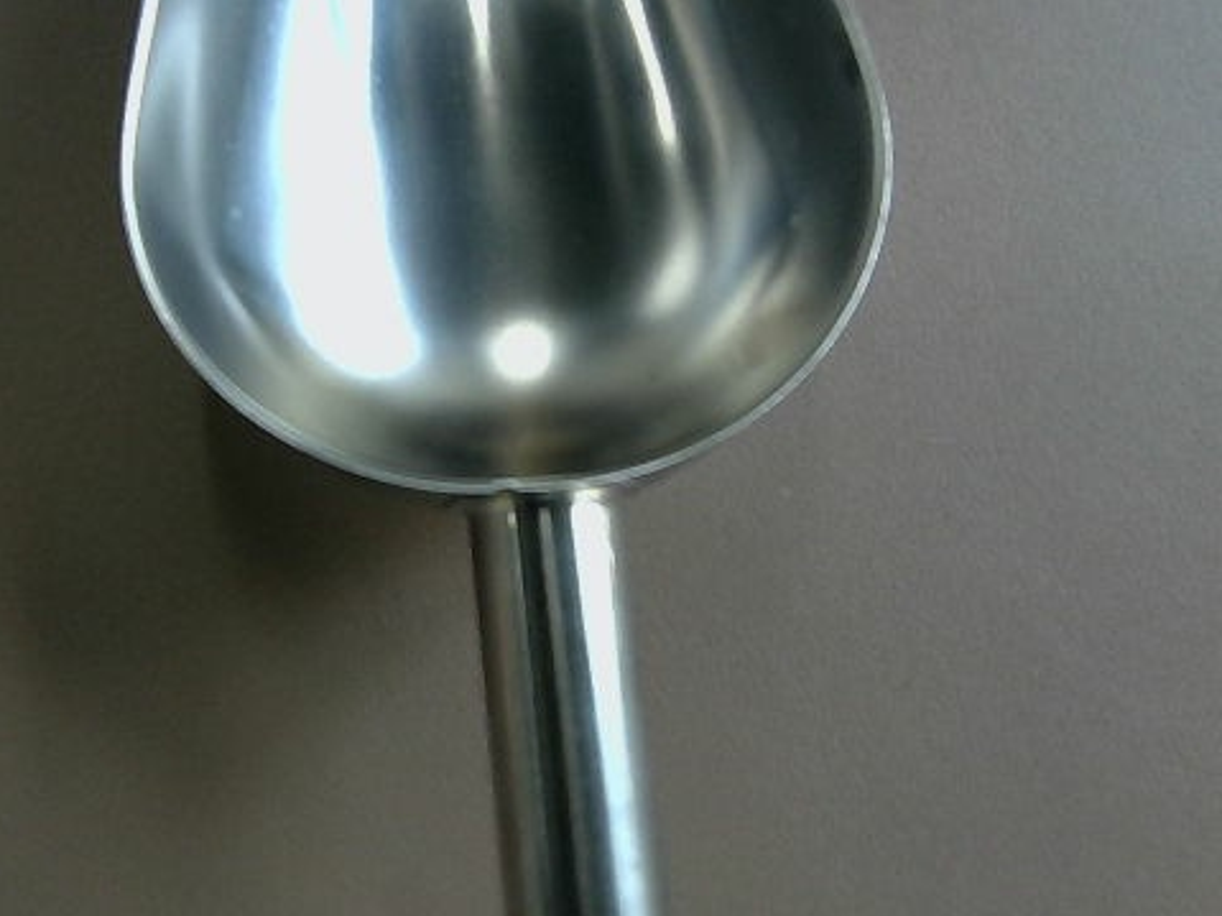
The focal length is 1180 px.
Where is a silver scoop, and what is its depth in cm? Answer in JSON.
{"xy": [508, 149], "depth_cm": 17.5}
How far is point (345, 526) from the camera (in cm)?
18.3
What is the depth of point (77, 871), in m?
0.176
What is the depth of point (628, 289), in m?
0.168
